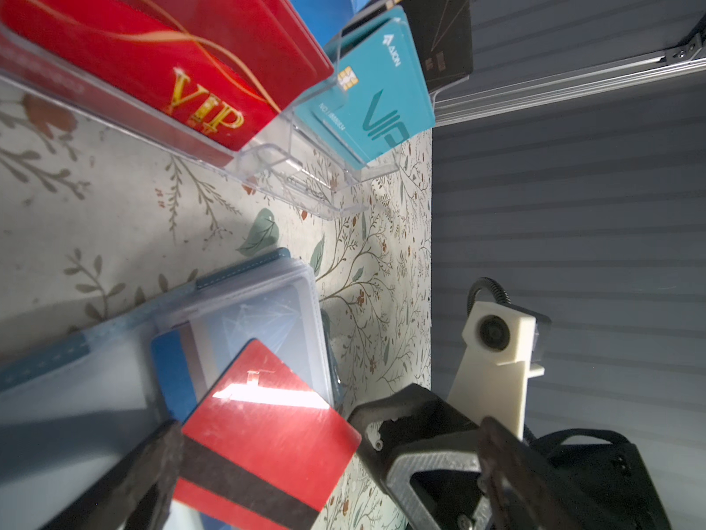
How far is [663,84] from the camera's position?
59.4cm

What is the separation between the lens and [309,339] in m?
0.13

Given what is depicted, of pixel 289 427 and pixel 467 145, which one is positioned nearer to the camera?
pixel 289 427

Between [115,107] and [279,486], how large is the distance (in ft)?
0.46

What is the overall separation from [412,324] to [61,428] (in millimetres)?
466

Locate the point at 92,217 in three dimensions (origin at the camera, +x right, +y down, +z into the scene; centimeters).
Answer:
(-7.9, -1.3, 8.3)

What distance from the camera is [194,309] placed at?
0.09 m

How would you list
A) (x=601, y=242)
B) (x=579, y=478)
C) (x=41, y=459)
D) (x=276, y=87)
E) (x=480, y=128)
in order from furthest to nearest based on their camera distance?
1. (x=480, y=128)
2. (x=601, y=242)
3. (x=579, y=478)
4. (x=276, y=87)
5. (x=41, y=459)

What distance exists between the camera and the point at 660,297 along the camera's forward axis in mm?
574

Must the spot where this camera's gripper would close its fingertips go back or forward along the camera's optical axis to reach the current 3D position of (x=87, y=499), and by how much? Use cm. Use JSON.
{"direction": "back", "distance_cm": 3.5}

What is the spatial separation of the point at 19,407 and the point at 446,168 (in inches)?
30.39

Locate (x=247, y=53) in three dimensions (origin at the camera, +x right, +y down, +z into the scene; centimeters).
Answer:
(-3.3, -6.1, 9.0)

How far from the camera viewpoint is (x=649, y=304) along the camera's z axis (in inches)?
22.77

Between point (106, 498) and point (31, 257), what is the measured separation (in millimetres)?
59

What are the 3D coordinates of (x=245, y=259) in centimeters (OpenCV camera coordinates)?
(-5.4, -0.2, 14.3)

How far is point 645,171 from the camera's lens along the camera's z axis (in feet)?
1.95

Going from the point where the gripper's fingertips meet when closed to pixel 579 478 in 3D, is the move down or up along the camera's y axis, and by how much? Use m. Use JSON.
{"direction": "down", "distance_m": 0.082}

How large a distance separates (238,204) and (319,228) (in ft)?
0.26

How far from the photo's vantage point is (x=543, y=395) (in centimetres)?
62.8

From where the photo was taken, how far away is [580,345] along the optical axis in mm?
612

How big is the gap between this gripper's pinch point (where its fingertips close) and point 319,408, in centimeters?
4.0

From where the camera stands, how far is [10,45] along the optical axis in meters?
0.06

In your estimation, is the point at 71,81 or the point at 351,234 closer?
the point at 71,81

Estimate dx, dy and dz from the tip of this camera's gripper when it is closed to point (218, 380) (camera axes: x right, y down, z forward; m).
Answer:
(-0.038, -0.013, 0.007)

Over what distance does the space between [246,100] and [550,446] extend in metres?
0.29

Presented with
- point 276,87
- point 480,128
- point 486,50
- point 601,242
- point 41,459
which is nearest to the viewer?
point 41,459
